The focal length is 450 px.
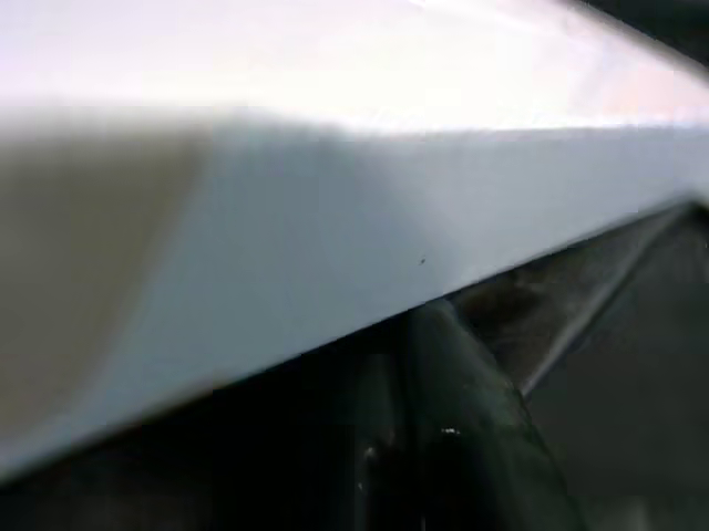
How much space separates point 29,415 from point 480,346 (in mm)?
72

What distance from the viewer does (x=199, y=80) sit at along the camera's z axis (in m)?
0.07

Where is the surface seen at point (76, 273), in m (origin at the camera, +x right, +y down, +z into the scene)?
(-0.043, 0.002, 0.070)

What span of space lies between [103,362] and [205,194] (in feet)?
0.11

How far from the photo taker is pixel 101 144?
2.29 inches

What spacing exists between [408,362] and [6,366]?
0.06 meters

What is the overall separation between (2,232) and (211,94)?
0.03 metres

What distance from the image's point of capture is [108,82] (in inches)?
2.35

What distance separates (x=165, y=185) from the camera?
0.214 ft

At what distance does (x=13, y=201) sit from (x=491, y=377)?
0.226ft

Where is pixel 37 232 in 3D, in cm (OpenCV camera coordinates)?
(-4.5, -0.4, 6.4)

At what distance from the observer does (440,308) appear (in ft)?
0.23

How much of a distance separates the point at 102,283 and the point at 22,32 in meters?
0.04

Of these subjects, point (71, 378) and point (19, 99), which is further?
point (71, 378)

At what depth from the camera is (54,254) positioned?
67mm

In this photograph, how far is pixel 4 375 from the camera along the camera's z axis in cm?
6.8

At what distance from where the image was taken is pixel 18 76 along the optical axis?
0.05 meters

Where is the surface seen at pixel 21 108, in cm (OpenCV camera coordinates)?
(-3.9, -1.8, 5.2)

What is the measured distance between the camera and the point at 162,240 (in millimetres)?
70
